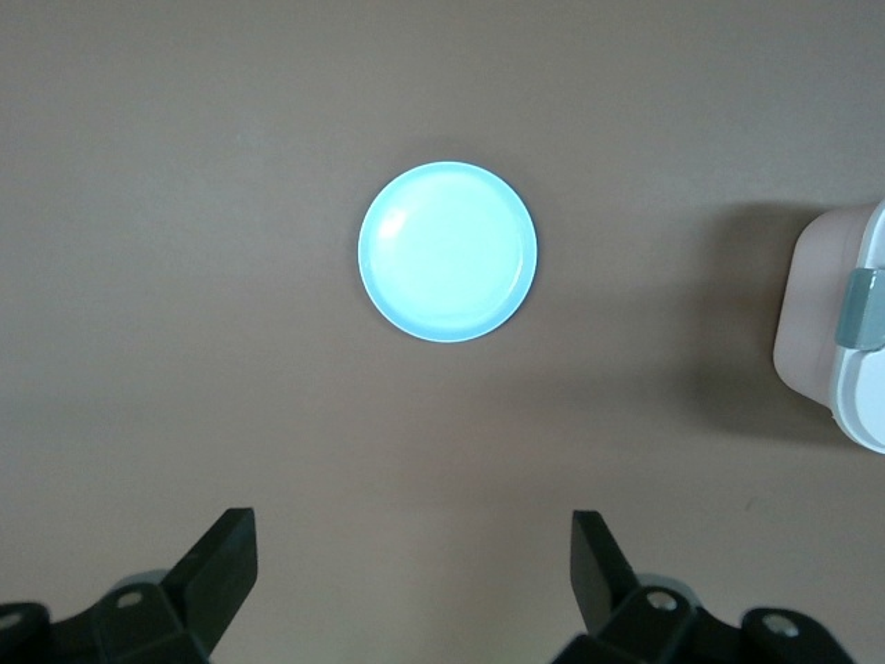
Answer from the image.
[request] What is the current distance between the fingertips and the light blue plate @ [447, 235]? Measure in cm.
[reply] 43.8 cm
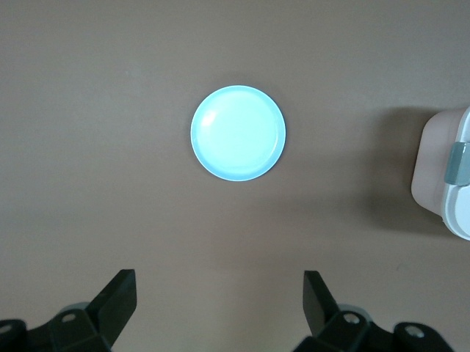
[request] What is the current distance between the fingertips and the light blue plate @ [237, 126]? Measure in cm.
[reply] 43.7 cm
